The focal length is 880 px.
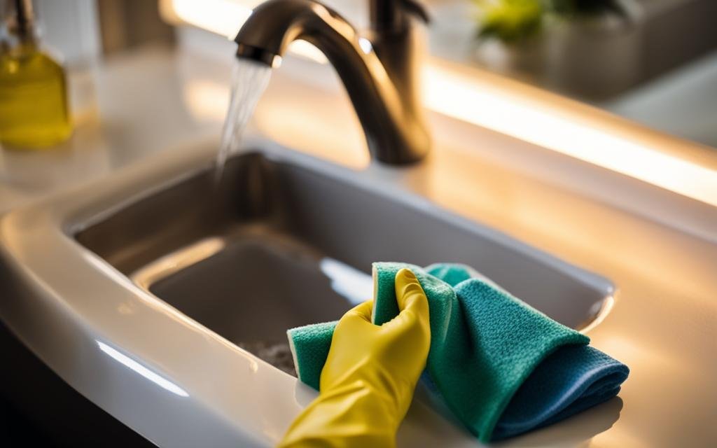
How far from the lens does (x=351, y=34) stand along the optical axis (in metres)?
0.86

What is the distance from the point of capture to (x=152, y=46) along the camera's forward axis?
1335 mm

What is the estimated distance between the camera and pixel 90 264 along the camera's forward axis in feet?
2.62

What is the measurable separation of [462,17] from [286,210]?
1.14 feet

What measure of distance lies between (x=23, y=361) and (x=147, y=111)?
438 millimetres

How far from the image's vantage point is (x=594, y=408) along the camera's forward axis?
2.05 feet

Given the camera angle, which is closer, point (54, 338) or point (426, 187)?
point (54, 338)

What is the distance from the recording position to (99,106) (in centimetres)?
116

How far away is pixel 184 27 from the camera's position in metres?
1.32

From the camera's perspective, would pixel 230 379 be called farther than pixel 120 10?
No

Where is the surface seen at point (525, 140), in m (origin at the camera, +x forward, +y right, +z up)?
(0.97, 0.18, 0.09)

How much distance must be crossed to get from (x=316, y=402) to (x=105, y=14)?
0.91 m

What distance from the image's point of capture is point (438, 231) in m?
0.89

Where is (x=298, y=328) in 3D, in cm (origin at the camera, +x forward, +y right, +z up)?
(64, -4, -8)

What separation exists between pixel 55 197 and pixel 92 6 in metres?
0.46

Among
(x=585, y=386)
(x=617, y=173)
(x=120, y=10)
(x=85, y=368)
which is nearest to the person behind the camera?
(x=585, y=386)

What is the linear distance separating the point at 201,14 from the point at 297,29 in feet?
1.76

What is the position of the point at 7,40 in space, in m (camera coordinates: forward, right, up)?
(0.99, -0.40, 0.21)

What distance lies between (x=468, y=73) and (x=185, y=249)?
386 millimetres

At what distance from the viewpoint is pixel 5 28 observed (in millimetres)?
993

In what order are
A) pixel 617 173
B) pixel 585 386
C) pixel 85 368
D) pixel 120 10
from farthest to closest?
pixel 120 10
pixel 617 173
pixel 85 368
pixel 585 386

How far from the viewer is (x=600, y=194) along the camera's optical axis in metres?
0.92

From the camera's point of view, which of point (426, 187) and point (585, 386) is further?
point (426, 187)
